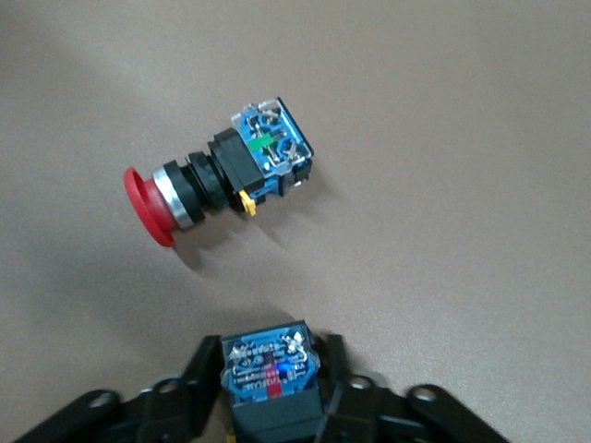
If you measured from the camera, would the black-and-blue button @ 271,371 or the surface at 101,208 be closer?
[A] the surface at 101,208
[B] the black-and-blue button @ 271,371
B
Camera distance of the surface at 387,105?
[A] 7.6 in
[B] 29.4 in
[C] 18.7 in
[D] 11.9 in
A
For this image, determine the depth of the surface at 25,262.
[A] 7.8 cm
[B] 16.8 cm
B
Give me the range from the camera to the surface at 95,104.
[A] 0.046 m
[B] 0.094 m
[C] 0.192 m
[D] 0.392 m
C
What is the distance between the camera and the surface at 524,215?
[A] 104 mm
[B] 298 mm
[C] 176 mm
C
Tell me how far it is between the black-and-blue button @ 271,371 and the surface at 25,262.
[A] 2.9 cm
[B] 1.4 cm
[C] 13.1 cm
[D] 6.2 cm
C
